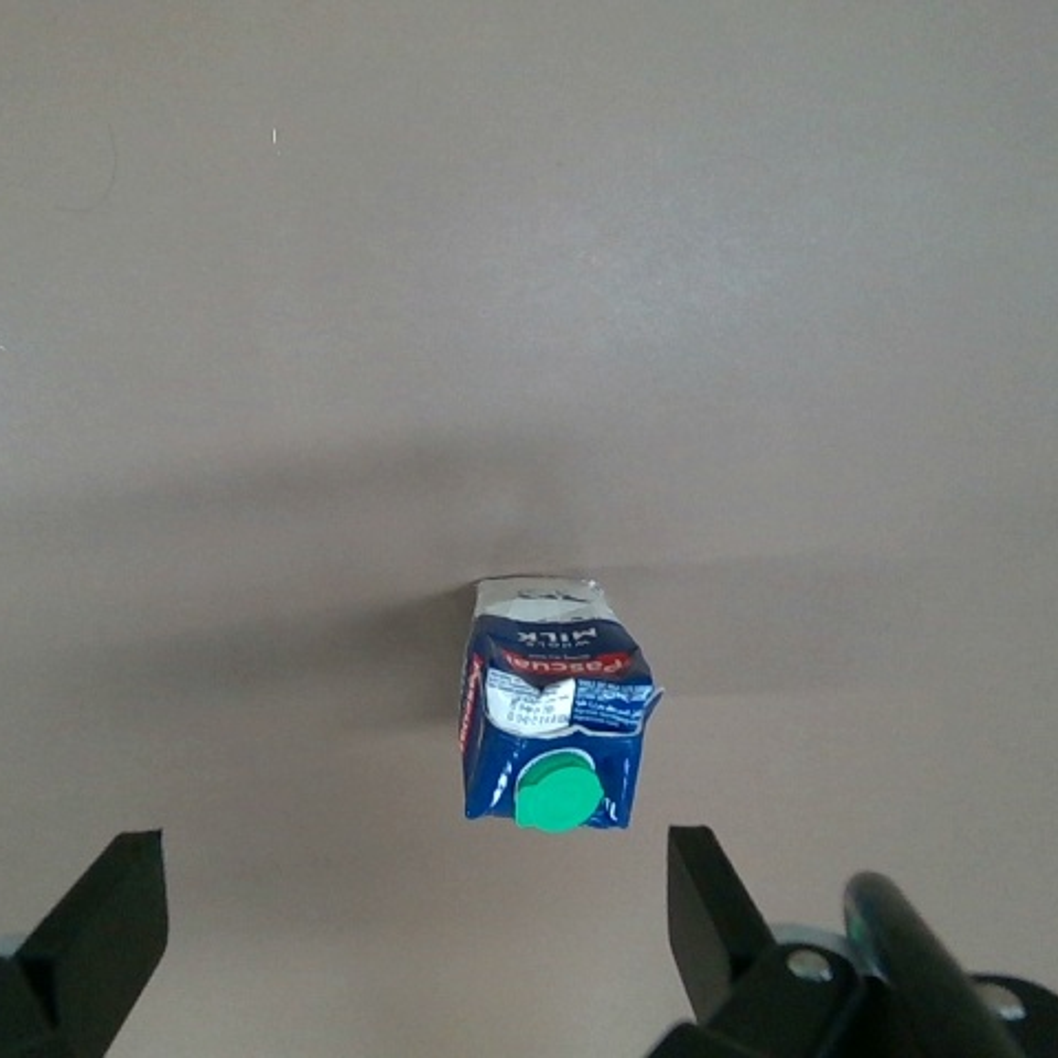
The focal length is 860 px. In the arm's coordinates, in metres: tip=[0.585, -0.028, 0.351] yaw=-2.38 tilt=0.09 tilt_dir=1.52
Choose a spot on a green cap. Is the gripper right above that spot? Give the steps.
Green cap: at (558, 792)
Going straight down, the gripper lands at: (489, 525)
Gap right in the picture ≈ 0.033 m
Gap up in the picture ≈ -0.066 m
Picture right, in the arm's axes = (cos(yaw), sin(yaw)) = (cos(-2.38), sin(-2.38)) = (-0.724, -0.690)
Picture up, in the arm's axes = (-sin(yaw), cos(yaw)) = (0.690, -0.724)
Move = gap right × picture right + gap up × picture up = 0.033 × (-0.724, -0.690) + (-0.066) × (0.690, -0.724) = (-0.069, 0.025) m
Goal = tip + move = (0.585, -0.028) + (-0.069, 0.025) = (0.516, -0.003) m
Length of the move = √((-0.069)² + 0.025²) = 0.073 m
Lined up (within 0.02 m)? 0.073 ≥ 0.02, so no
